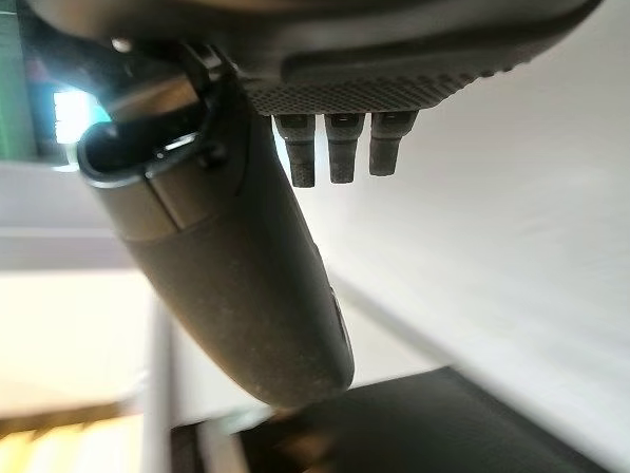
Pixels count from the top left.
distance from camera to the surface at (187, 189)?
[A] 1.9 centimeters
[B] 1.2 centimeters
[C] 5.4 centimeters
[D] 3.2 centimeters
C
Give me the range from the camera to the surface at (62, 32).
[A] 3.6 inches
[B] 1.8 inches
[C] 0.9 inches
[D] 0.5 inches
B
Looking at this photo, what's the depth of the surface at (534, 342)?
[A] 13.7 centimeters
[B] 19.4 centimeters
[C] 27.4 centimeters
C
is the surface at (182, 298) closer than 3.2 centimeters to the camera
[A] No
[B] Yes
A
